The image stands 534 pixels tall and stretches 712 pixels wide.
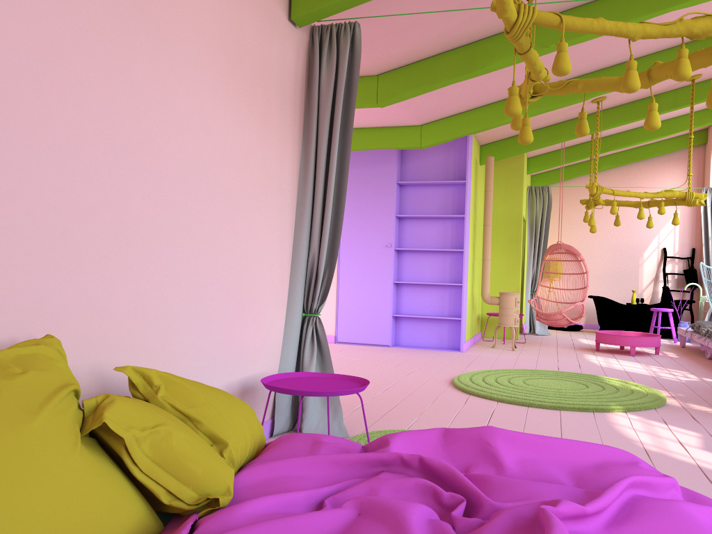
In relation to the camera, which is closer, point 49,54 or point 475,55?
point 49,54

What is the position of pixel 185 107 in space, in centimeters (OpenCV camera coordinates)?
(-80, -79, 291)

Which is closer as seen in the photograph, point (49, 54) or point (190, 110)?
point (49, 54)

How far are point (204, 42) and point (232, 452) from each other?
201 cm

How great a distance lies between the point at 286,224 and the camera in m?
4.03

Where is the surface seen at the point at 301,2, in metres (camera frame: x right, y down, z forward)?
(-0.35, -1.73, 3.92)

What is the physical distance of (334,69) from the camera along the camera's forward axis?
415 centimetres

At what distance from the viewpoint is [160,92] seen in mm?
2717

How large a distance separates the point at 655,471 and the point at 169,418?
5.70ft

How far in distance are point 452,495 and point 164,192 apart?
180 cm

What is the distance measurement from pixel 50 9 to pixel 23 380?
1.30m

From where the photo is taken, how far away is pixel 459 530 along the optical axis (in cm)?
165

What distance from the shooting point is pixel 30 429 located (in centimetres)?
148

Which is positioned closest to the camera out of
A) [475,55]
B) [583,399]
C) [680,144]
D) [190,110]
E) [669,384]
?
[190,110]

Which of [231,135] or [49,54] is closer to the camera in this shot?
[49,54]

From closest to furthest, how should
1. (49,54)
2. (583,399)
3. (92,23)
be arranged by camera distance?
(49,54) → (92,23) → (583,399)

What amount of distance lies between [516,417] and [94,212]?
345cm

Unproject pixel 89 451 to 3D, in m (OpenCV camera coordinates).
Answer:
(-0.71, 0.48, 1.65)

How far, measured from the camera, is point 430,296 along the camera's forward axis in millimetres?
8790

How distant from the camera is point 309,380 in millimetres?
3532

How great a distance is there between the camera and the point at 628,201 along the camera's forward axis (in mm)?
9277

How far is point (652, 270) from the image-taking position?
12.7m

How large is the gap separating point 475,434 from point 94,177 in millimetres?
1724
